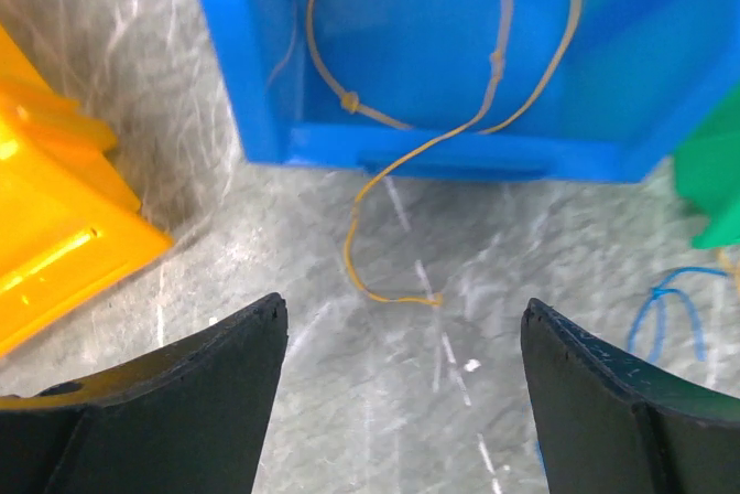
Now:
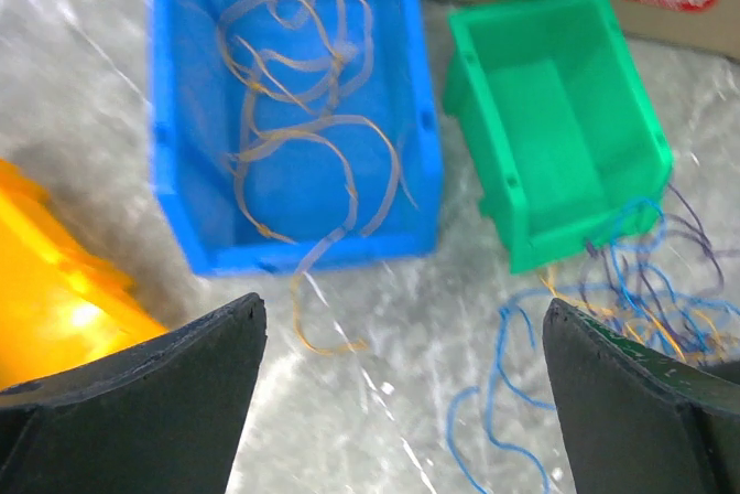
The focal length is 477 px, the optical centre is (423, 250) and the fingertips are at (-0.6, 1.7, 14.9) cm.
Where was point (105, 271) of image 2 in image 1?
[57, 117]
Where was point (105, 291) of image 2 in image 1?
[55, 164]
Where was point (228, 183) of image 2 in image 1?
[303, 2]
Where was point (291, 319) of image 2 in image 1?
[345, 245]
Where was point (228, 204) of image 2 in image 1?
[300, 42]
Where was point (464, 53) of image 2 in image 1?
out of view
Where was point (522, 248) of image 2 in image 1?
out of view
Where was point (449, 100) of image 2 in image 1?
out of view
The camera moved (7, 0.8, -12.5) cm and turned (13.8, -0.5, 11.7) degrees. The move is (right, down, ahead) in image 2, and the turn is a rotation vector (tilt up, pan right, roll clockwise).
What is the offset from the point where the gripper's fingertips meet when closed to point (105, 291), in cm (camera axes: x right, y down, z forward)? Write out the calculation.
Same point in image 1: (55, 164)
Lens distortion: small
With the camera's turn undone = (55, 164) rotated by (-13.8, 0.5, -11.7) degrees = (62, 355)
Disparity in y = 355 − 291 = 64 px
Pixels from centre = 355 − 250 = 105 px
Depth = (focal length × move down − pixels from centre × move ahead) / disparity = (477 × 0.8 − 105 × (-12.5)) / 64 = (381.6 − (-1312.5)) / 64 = 1694.1 / 64 = 26.5 cm
Right of the camera ≈ -18.0 cm
Down from the camera ≈ 2.3 cm
From the fingertips = (right, down, depth) − fingertips = (-18.0, 2.3, 26.5) − (-0.6, 1.7, 14.9) = (-17.4, 0.6, 11.6) cm
Is that point where the fingertips would close? no
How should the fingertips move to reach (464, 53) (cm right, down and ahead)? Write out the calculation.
Same point in image 1: out of view, so can't triangulate
Depth by eye ≈ 31.6 cm
Right of the camera = (x − centre x) × depth / focal length = (464 − 423) × 31.6 / 477 = 2.7 cm
Down from the camera = (y − centre y) × depth / focal length = (53 − 250) × 31.6 / 477 = -13.1 cm
From the fingertips = (right, down, depth) − fingertips = (2.7, -13.1, 31.6) − (-0.6, 1.7, 14.9) = (3.3, -14.8, 16.7) cm
Is that point where the fingertips would close? no
